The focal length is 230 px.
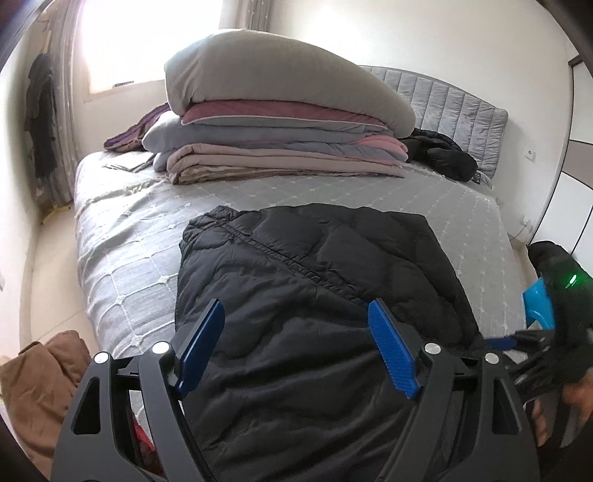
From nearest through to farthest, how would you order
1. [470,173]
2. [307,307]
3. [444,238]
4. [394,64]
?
[307,307]
[444,238]
[470,173]
[394,64]

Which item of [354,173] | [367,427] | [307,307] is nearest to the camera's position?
[367,427]

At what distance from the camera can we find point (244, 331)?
158 mm

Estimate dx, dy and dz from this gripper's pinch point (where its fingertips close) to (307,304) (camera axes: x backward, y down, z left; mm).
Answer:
(-44, 14, -11)

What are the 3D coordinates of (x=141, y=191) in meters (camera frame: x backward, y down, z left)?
(-0.552, -0.149, 0.442)

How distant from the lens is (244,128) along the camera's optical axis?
2.093ft

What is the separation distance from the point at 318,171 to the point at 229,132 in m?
0.316

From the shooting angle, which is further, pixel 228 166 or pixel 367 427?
pixel 228 166

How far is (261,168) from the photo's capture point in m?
0.663

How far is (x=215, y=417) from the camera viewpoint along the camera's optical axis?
4.22 inches

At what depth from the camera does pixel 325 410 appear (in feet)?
0.371

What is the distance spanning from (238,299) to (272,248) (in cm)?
6.5

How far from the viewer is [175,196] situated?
1.757 feet

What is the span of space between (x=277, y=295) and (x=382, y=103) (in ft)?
2.767

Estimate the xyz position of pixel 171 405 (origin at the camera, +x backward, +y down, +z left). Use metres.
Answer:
(-0.045, 0.045, 0.034)

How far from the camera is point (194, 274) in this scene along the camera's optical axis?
0.217 metres

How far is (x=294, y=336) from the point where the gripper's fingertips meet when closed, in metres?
0.037

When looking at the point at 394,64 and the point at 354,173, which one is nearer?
the point at 354,173

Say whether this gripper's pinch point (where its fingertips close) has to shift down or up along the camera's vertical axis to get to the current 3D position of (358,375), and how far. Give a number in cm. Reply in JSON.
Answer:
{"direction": "down", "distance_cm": 5.3}

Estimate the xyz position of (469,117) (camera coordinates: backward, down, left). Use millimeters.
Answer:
(-1192, -972, -1370)

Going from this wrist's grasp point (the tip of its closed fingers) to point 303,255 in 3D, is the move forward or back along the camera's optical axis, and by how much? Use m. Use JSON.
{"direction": "forward", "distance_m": 0.086}

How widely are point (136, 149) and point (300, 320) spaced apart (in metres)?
1.169

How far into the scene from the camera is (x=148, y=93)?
1.553 metres

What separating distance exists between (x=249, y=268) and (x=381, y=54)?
2250 millimetres

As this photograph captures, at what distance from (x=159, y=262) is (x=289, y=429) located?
12.73 inches

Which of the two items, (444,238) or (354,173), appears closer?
(444,238)

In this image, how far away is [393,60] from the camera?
4.565 ft
